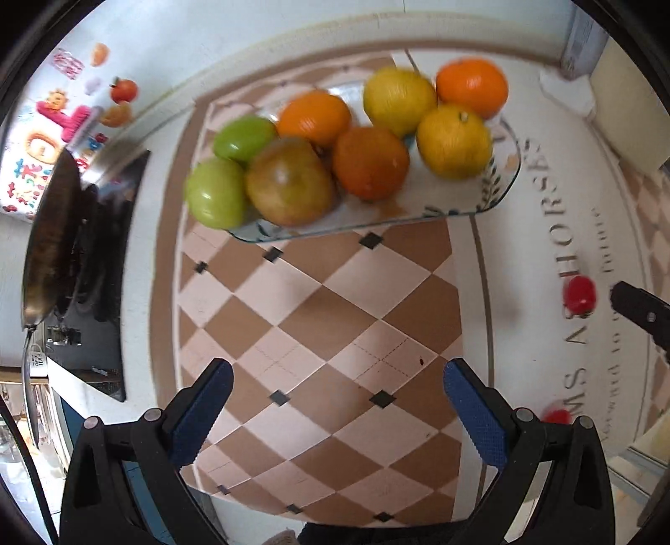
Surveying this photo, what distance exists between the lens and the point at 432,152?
150mm

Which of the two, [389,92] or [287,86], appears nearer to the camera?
[389,92]

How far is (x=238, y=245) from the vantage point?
0.22m

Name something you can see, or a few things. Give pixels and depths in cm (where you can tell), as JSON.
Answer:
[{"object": "checkered mat", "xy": [318, 318], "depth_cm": 19.5}, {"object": "glass dish", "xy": [498, 196]}, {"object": "dark wok", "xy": [50, 243]}, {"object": "white tiled wall", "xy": [235, 29]}, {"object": "black cooktop", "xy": [104, 302]}]

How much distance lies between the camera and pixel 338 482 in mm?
168

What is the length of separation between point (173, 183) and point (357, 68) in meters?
0.28

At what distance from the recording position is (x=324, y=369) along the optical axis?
187 millimetres

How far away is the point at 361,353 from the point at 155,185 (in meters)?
0.35

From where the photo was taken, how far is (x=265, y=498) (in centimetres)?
17.9

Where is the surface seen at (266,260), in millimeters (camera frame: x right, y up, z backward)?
(-60, 21, -213)

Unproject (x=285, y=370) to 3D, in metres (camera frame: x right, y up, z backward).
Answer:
(-0.041, -0.068, -0.194)

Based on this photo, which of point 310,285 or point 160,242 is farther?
point 160,242

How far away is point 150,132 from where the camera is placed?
323 millimetres

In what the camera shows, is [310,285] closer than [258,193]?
No

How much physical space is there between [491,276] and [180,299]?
287 mm

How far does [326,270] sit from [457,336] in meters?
0.11

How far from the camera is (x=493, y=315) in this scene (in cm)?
16.4

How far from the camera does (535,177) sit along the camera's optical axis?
16.7 cm
